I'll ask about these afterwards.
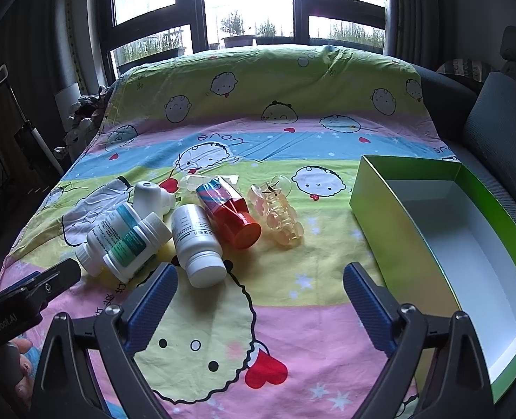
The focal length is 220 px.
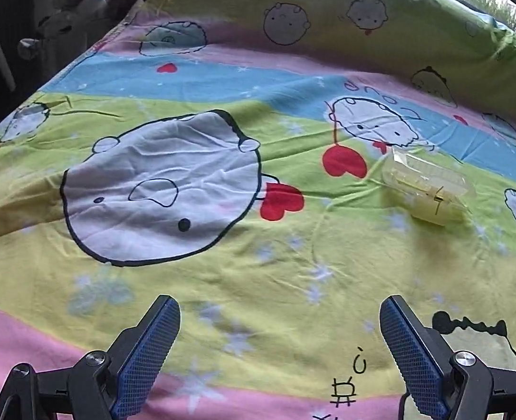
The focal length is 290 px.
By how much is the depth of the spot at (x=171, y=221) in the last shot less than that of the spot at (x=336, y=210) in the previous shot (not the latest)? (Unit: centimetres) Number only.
7.9
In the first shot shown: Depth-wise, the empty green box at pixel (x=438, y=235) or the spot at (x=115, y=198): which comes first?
empty green box at pixel (x=438, y=235)
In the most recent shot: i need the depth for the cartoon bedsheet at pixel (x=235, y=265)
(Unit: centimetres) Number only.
16.5
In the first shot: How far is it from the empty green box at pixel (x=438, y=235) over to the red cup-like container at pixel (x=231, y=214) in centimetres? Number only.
26.3
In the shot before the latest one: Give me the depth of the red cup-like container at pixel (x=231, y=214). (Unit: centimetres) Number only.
20.7
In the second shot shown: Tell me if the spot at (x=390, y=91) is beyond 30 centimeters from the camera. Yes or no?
yes
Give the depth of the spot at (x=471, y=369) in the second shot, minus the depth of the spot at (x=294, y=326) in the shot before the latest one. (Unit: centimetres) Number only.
-10.4
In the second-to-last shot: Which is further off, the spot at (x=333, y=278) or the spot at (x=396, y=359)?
spot at (x=333, y=278)
